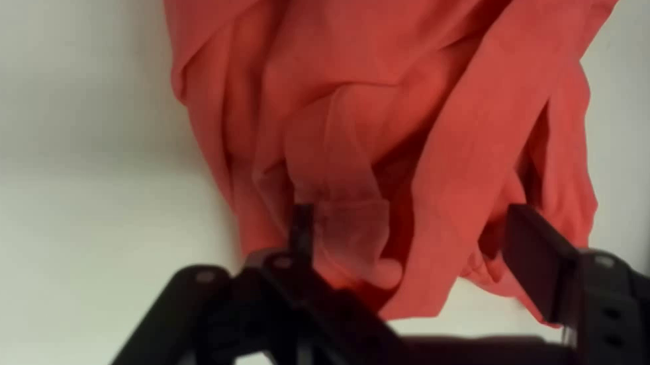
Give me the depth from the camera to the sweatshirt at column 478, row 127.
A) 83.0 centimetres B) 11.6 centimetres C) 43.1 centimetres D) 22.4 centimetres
D)
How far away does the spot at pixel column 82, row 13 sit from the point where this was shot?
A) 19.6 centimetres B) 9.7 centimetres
A)
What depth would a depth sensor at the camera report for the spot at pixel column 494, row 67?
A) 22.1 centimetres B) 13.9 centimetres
A)
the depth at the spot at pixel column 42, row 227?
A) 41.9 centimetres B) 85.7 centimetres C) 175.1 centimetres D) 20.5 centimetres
D)
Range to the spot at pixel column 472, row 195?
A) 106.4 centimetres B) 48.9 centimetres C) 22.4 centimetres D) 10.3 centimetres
C)
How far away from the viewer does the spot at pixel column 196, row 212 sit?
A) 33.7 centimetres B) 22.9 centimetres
B)
